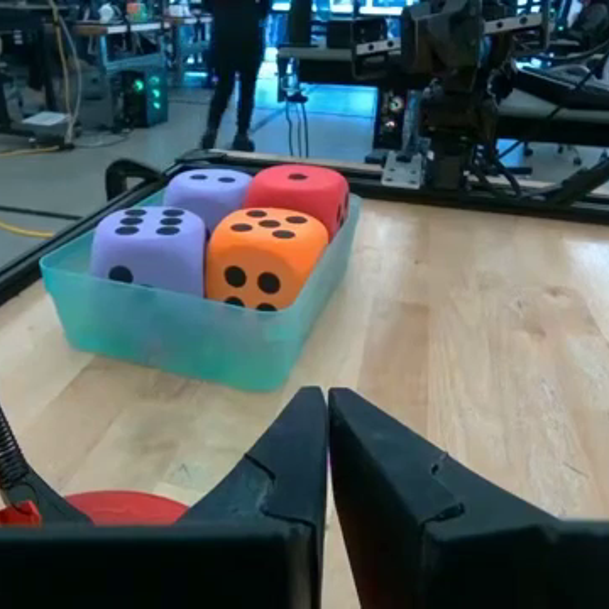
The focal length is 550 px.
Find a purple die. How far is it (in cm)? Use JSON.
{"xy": [207, 192], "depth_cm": 46.9}
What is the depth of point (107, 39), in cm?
435.3
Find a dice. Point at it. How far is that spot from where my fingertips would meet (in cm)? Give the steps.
Where the fingertips would meet: at (324, 405), depth: about 11.0 cm
Dice: at (266, 242), depth: about 37.2 cm
Ahead = object depth - fingertip depth = 37.2 - 11.0 = 26.2 cm
Right of the fingertips: about -1.5 cm
Down from the fingertips: about -6.4 cm
Distance = sqrt(ahead^2 + right^2 + down^2) = sqrt(26.2^2 + (-1.5)^2 + (-6.4)^2) = 27.0 cm
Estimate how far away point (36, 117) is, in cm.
419.3
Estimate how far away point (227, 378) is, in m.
0.364
